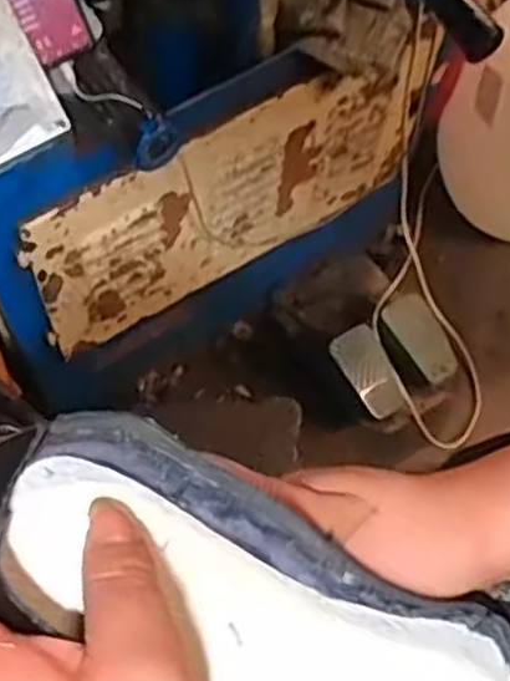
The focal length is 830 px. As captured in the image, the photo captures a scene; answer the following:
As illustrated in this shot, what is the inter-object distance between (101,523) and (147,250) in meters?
0.779

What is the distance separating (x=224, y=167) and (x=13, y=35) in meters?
0.290

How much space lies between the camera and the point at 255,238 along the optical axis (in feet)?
3.782

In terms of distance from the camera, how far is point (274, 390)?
141.1 cm

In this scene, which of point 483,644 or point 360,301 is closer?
point 483,644

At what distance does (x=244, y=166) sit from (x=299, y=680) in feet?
2.579

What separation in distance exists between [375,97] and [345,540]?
0.867 meters

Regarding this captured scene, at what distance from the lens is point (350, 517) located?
29.2 cm

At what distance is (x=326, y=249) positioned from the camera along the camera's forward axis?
56.36 inches

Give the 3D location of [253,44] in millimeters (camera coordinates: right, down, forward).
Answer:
(-5, -315, 927)

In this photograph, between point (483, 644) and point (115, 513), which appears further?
point (483, 644)

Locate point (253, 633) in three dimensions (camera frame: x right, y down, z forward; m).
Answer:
(0.000, 0.095, 0.265)

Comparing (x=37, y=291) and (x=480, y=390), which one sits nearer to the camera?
(x=37, y=291)

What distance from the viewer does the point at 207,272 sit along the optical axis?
1136mm

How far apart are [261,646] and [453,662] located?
78mm

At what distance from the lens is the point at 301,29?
2.971 ft

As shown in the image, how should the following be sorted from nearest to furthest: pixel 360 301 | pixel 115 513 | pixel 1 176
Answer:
pixel 115 513, pixel 1 176, pixel 360 301

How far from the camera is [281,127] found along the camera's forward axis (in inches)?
38.85

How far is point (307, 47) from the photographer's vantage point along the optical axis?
35.87 inches

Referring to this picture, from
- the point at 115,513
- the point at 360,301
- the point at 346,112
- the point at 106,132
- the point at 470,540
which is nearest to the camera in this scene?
the point at 115,513

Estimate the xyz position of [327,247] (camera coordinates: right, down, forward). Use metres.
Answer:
(0.119, -0.153, 1.429)

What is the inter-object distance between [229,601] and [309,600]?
3.2cm

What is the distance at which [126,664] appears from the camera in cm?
20.5
